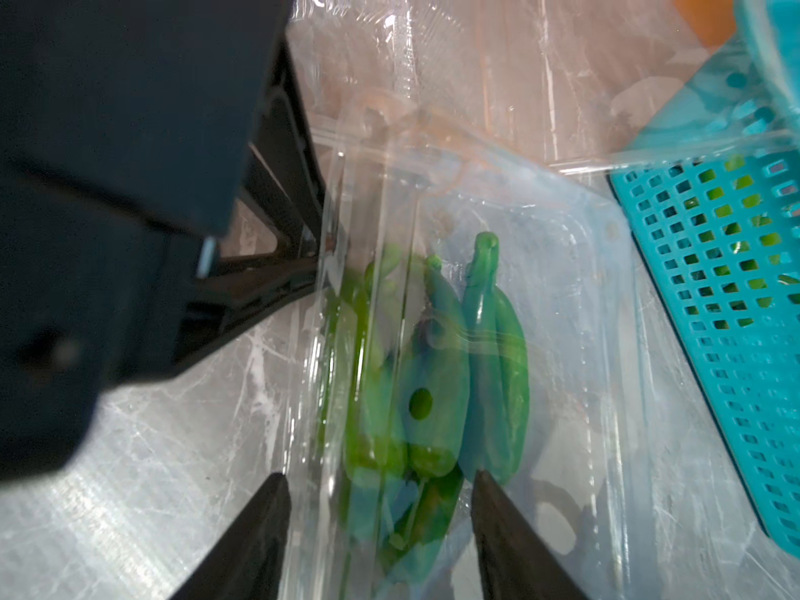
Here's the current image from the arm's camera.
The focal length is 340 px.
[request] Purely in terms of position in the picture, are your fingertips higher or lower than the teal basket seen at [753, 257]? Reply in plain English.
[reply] In the picture, the fingertips appear lower than the teal basket seen at [753, 257].
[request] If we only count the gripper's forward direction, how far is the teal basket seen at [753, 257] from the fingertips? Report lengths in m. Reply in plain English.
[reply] Still 0.118 m.
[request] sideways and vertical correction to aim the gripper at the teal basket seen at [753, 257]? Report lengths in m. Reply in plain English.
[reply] The offset is 0.208 m right and 0.021 m up.
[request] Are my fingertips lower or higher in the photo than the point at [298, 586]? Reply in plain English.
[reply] In the photo, the fingertips appear higher than the point at [298, 586].
